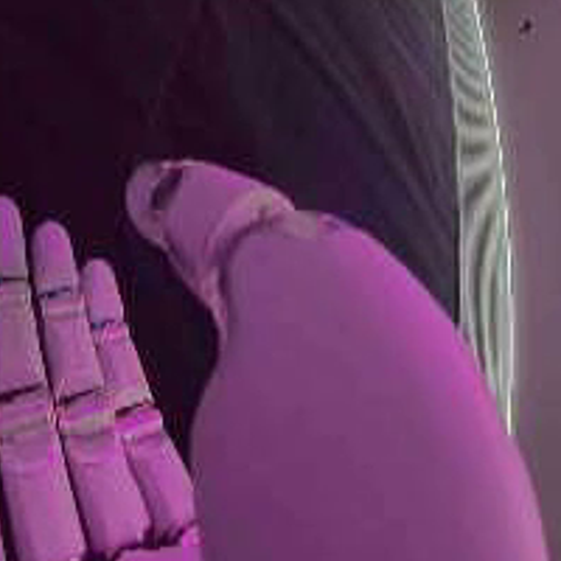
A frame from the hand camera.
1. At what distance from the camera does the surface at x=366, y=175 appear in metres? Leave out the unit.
1.16
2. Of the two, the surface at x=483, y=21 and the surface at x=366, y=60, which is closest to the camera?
surface at x=366, y=60
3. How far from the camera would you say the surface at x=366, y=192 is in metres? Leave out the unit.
1.15
